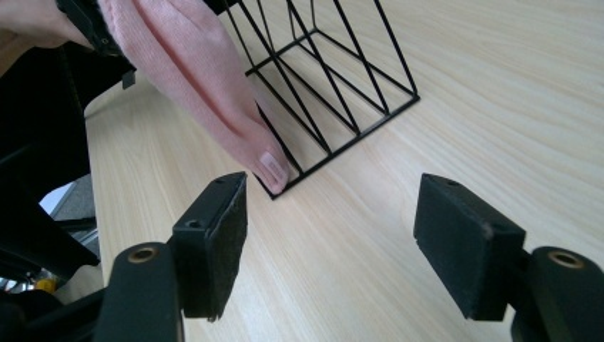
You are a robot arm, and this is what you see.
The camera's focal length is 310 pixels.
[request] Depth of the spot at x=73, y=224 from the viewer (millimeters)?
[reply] 1248 millimeters
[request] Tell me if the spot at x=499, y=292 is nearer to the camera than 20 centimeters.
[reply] yes
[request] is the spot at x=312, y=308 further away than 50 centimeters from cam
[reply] no
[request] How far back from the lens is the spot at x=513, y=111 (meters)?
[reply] 0.243 meters
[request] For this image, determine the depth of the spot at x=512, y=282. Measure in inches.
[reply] 2.7 inches
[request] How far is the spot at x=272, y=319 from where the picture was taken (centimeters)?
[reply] 21.6 centimeters
